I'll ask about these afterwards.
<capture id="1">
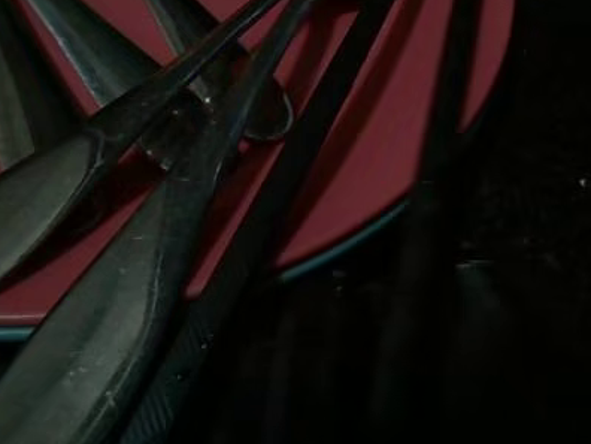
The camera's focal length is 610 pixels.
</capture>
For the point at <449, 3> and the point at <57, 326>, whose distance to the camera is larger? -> the point at <449, 3>
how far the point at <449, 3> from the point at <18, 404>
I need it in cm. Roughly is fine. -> 12 centimetres
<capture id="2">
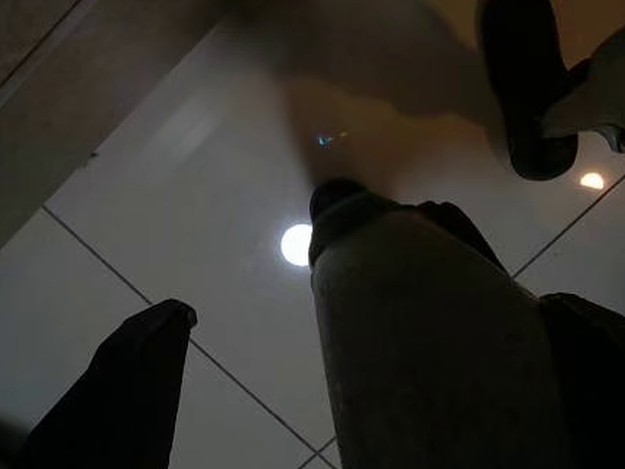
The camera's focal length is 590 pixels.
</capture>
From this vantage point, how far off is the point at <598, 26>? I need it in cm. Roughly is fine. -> 56 centimetres
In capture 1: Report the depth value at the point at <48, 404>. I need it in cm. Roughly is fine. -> 10 centimetres
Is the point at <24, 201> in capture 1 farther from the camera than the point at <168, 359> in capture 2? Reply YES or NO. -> YES
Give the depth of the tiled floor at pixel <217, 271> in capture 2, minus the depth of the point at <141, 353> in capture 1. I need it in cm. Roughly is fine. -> 51 centimetres
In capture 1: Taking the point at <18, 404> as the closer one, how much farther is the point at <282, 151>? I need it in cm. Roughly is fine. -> 2 centimetres
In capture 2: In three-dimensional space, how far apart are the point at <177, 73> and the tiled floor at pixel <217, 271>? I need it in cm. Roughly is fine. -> 20 centimetres
